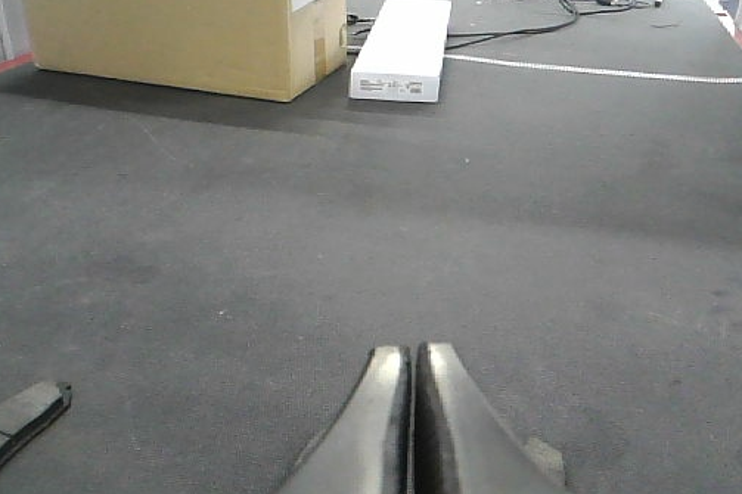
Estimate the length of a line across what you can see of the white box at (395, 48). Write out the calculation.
True span: about 13.7 cm
Edge pixels: (364, 44), (443, 55)
Span in pixels = sqrt((443 - 364)^2 + (55 - 44)^2) = 80 px
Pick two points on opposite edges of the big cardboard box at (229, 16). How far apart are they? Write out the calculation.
True span: about 49.5 cm
Edge pixels: (27, 14), (345, 18)
Span in pixels = sqrt((345 - 27)^2 + (18 - 14)^2) = 318 px
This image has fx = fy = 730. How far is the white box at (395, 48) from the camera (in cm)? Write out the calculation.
Depth = focal length * true span / span in pixels = 730 * 13.7 / 80 = 125.0 cm
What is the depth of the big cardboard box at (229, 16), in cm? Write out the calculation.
Depth = focal length * true span / span in pixels = 730 * 49.5 / 318 = 113.6 cm
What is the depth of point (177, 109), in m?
1.06
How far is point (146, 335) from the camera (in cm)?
59.0
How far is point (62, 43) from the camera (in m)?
1.16
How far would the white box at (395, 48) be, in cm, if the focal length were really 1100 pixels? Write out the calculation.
Depth = focal length * true span / span in pixels = 1100 * 13.7 / 80 = 188.4 cm
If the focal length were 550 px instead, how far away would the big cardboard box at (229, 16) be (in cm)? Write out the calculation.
Depth = focal length * true span / span in pixels = 550 * 49.5 / 318 = 85.6 cm
